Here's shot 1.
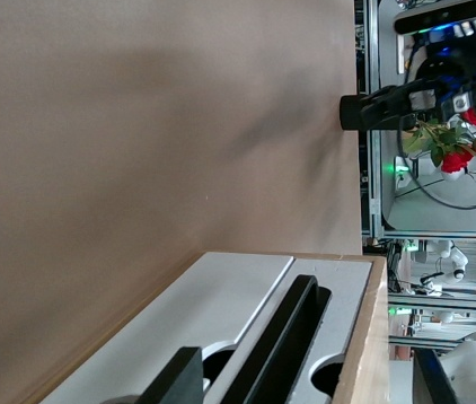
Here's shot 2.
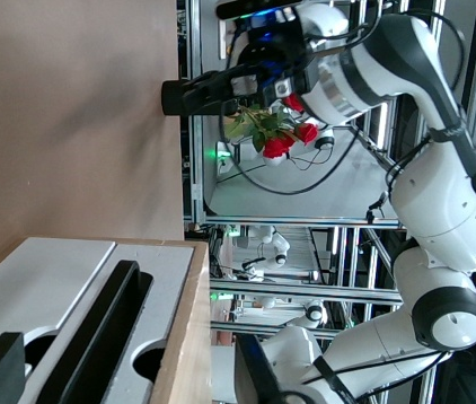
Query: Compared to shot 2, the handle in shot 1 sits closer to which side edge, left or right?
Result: right
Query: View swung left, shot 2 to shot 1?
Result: yes
